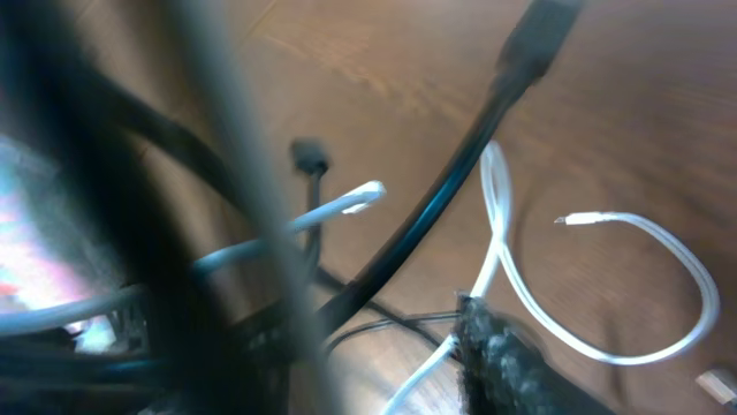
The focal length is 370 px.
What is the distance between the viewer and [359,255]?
333 millimetres

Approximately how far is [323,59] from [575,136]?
15.13 inches

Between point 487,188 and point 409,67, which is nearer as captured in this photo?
point 487,188

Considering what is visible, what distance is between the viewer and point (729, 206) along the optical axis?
20.3 cm

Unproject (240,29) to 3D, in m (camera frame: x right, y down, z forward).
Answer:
(-0.257, -0.363, 0.764)

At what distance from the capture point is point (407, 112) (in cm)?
38.8

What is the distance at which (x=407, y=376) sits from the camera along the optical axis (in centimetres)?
25.9

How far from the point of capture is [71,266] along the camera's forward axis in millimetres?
820

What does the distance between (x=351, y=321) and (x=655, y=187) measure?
0.754 ft

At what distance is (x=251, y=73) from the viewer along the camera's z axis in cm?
67.5

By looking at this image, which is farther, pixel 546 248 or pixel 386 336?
pixel 386 336

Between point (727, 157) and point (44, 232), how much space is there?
3.407ft

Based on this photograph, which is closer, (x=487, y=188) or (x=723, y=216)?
(x=723, y=216)

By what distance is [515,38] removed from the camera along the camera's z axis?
351 millimetres

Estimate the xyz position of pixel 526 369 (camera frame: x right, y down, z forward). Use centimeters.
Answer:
(2.8, 2.8, 6.4)

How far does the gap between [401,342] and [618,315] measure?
0.138 metres

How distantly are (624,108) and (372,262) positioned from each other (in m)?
0.220

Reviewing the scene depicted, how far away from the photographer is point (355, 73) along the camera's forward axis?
48.0cm

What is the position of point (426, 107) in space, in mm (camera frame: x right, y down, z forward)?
(62, -98, 375)

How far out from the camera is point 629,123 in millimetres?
254

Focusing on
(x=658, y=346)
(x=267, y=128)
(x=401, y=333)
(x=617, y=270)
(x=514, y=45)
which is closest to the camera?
(x=658, y=346)

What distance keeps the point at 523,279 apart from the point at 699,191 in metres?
0.110

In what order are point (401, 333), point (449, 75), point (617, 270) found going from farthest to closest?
point (449, 75)
point (401, 333)
point (617, 270)
